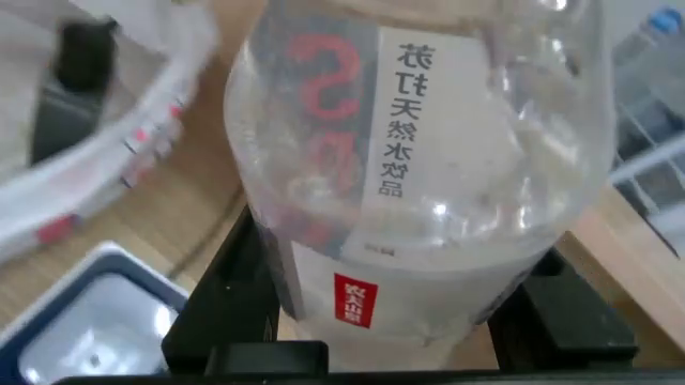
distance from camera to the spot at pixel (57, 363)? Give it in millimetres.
196mm from the camera.
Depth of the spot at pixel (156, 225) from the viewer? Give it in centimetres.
Somewhere near 32.7cm.
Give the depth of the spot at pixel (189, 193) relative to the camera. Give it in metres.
Looks like 0.366m.
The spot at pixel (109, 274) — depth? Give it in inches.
Estimated at 9.0in.
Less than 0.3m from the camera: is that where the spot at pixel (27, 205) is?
Yes.
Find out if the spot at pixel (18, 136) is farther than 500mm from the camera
No.
